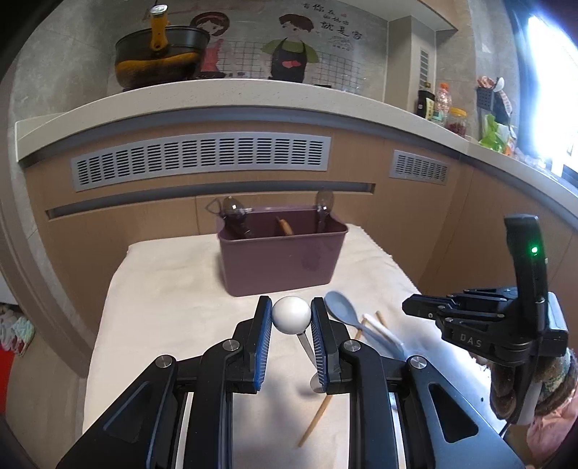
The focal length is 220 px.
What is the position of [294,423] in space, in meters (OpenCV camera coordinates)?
(0.005, 0.185, 0.173)

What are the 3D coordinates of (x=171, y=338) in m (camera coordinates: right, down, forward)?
(-0.155, 0.125, 0.243)

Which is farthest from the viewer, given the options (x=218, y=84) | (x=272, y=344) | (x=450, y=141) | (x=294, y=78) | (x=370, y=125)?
(x=294, y=78)

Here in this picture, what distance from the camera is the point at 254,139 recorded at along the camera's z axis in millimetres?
398

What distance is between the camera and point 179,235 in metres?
0.453

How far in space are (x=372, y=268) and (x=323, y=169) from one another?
24.1cm

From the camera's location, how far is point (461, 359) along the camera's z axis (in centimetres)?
22.2

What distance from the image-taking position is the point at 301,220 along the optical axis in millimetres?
368

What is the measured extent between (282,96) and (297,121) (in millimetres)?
69

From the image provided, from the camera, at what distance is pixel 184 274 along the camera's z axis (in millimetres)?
351

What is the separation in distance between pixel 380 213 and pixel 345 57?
837 mm

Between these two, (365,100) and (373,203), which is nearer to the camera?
(365,100)

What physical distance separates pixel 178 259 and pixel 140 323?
0.523 feet

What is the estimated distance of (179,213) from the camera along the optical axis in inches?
16.98

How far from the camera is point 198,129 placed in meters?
0.355

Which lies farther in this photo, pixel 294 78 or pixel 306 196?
pixel 294 78

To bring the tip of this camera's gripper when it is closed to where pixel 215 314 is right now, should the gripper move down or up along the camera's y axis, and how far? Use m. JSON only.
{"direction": "down", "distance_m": 0.065}

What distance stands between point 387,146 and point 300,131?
23.8cm

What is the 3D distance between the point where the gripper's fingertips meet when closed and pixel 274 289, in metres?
0.211

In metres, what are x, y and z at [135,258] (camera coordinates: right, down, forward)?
(-0.311, 0.029, 0.369)

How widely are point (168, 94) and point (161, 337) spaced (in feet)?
1.286

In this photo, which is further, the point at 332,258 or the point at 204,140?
the point at 204,140

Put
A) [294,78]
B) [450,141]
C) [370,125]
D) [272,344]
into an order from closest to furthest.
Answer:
[272,344] → [370,125] → [450,141] → [294,78]

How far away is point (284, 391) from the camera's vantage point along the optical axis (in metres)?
0.206

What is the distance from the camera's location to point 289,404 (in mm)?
192

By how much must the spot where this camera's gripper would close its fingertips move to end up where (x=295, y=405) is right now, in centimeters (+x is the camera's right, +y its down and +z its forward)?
(0.6, 13.8, 6.2)

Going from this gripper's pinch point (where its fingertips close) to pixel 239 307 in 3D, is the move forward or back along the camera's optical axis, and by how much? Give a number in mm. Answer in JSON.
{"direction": "forward", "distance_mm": 177}
